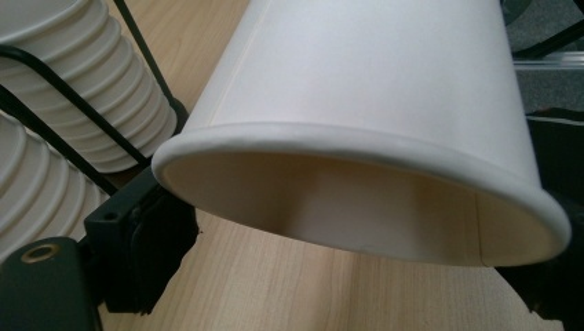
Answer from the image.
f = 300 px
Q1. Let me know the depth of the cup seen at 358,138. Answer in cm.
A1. 4.5 cm.

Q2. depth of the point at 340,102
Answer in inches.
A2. 2.0 in.

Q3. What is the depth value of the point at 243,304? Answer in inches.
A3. 7.1 in.

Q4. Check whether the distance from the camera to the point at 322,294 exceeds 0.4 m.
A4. No.

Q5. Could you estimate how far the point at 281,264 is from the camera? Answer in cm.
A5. 19.2 cm.

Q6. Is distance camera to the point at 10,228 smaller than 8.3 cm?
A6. No.

